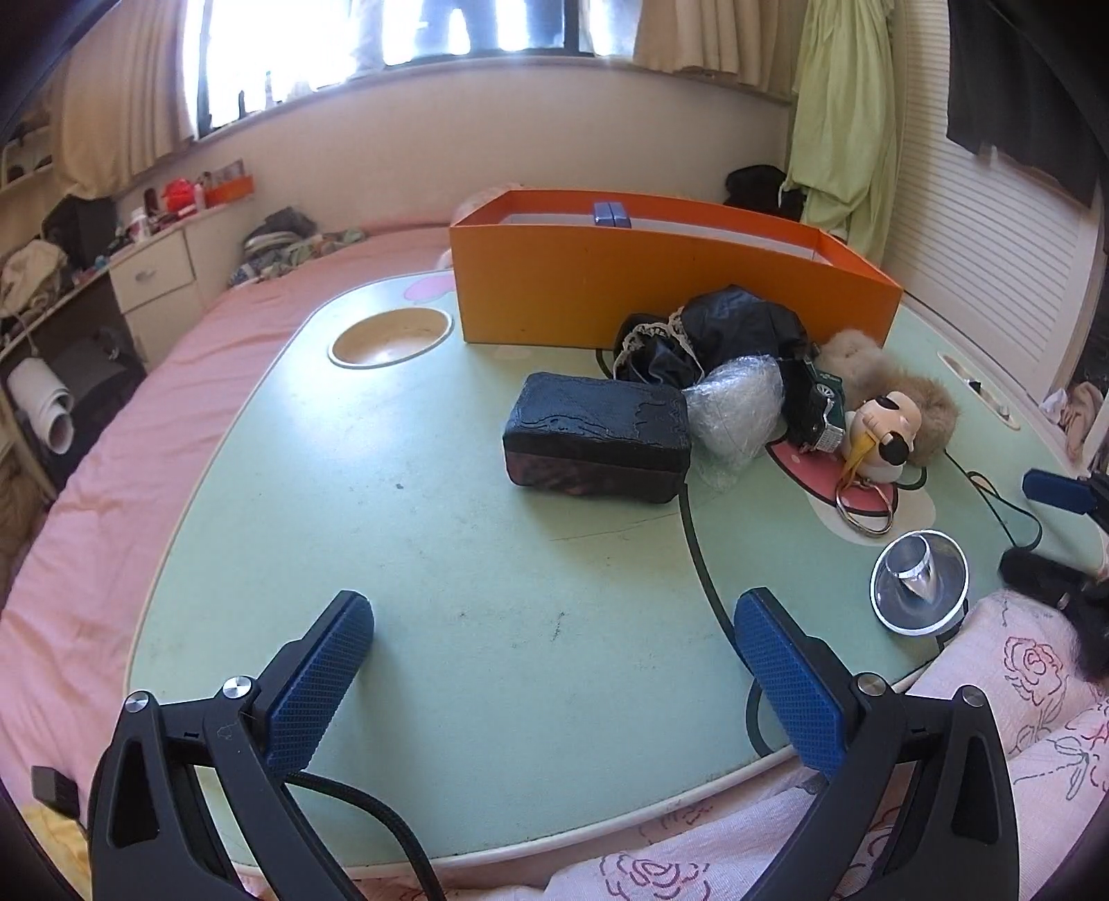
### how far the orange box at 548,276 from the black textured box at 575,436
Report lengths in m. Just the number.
0.100

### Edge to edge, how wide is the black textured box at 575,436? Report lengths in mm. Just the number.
38

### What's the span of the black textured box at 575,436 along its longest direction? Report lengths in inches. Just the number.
2.2

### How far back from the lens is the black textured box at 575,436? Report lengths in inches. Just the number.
4.9

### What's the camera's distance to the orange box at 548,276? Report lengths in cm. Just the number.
18.4

